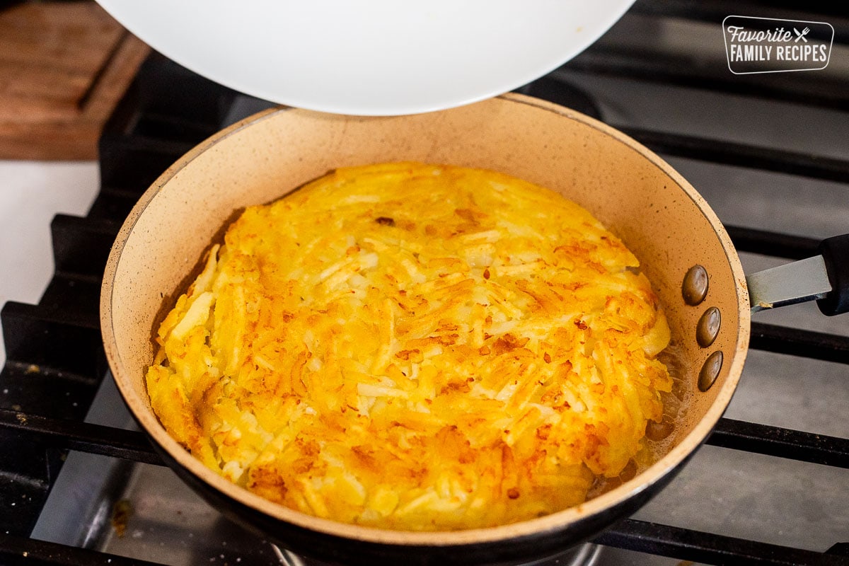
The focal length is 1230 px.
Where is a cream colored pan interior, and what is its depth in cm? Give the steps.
Location: (447, 141)
Edge pixels: (116, 243), (733, 253)
Span in pixels = sqrt((733 - 116)**2 + (253 - 243)**2) = 617 px
True span ~ 23.9 cm
Depth = focal length * true span / span in pixels = 1230 * 23.9 / 617 = 47.6 cm
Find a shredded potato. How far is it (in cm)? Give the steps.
Location: (414, 349)
Edge pixels: (156, 358), (665, 345)
Span in pixels = sqrt((665 - 156)**2 + (358 - 345)**2) = 509 px
True span ~ 17.9 cm
Depth = focal length * true span / span in pixels = 1230 * 17.9 / 509 = 43.3 cm
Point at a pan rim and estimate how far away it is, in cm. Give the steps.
Location: (426, 536)
Edge pixels: (110, 363), (737, 378)
Span in pixels = sqrt((737 - 110)**2 + (378 - 363)**2) = 627 px
True span ~ 19.0 cm
Depth = focal length * true span / span in pixels = 1230 * 19.0 / 627 = 37.3 cm
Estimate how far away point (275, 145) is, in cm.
49.2
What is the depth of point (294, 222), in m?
0.481
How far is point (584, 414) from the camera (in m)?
0.416
